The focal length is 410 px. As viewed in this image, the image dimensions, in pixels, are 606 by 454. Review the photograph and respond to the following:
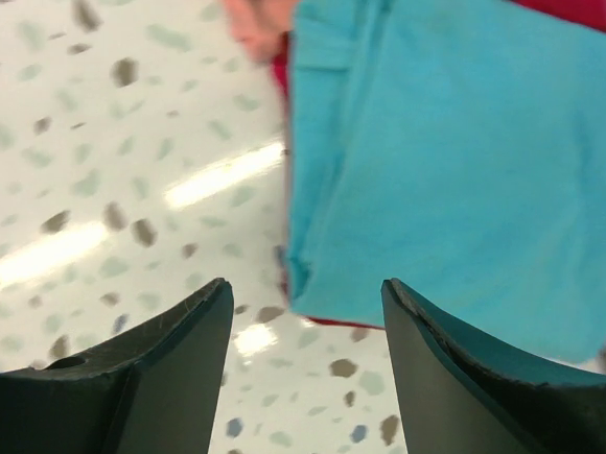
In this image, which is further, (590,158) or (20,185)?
(20,185)

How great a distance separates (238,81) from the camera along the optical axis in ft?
0.978

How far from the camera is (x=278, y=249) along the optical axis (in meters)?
0.309

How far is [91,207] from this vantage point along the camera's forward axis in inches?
11.54

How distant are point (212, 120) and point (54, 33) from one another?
0.119m

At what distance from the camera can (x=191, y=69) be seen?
29.4cm

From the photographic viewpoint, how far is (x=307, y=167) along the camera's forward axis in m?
0.244

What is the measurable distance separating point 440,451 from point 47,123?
0.312m

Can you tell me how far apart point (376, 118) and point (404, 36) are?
0.048 metres

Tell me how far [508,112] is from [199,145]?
0.675 ft

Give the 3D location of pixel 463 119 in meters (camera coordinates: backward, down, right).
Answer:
(-0.241, -0.063, 0.094)

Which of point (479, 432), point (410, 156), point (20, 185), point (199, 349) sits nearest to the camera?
point (479, 432)

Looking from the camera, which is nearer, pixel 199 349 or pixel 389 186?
pixel 199 349

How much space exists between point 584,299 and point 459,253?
0.094 metres

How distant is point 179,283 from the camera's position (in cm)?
30.3

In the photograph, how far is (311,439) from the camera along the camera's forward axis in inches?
12.71

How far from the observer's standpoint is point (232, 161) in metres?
0.301

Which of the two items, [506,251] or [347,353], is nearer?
[506,251]

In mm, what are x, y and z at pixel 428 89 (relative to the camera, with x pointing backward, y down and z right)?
(-236, -79, 72)

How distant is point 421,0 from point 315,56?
6.6 centimetres

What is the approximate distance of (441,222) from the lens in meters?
0.248

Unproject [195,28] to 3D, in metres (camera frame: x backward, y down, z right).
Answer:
(-0.293, -0.140, -0.075)

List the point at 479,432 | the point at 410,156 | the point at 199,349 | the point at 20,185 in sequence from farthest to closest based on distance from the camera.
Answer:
the point at 20,185 → the point at 410,156 → the point at 199,349 → the point at 479,432
